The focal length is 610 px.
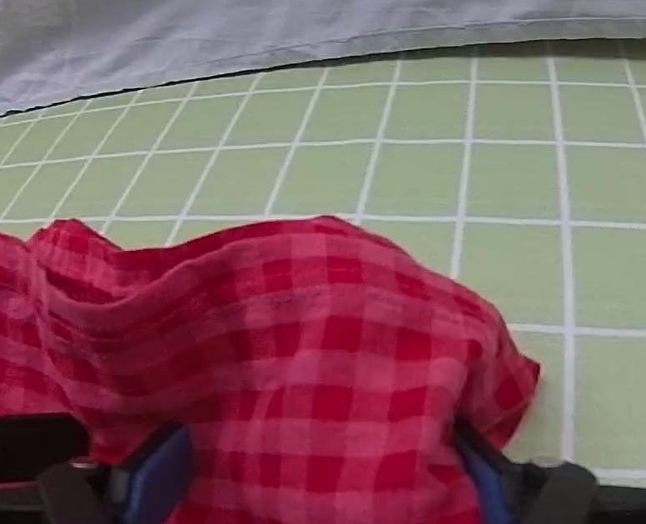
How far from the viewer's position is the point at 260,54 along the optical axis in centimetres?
33.0

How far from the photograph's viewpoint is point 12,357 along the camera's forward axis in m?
0.138

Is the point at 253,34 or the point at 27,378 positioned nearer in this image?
the point at 27,378

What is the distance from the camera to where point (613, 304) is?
187 millimetres

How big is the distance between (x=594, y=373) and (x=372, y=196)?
4.39 inches

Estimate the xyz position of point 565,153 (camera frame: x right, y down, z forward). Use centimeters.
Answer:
(9.9, -4.5, 23.9)

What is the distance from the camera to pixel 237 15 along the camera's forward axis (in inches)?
12.90

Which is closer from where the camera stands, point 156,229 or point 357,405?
point 357,405

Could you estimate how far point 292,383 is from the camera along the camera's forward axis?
119mm

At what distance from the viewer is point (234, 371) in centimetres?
12.2

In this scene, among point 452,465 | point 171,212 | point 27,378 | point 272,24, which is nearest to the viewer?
point 452,465

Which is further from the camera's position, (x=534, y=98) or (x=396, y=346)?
(x=534, y=98)

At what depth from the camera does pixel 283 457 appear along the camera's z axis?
0.116 m

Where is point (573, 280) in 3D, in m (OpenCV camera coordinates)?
(0.084, 0.006, 0.197)

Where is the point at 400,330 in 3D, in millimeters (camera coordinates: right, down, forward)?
(15, 13, 118)

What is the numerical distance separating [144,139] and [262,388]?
0.226 m

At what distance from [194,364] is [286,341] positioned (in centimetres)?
1.9

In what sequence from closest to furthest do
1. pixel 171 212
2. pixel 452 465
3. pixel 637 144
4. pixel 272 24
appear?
pixel 452 465
pixel 637 144
pixel 171 212
pixel 272 24

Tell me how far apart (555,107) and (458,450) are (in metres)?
0.198

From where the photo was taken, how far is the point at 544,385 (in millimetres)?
174

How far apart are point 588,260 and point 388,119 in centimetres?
11.7

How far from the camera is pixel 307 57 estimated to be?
1.064ft

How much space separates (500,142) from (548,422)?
0.421 feet
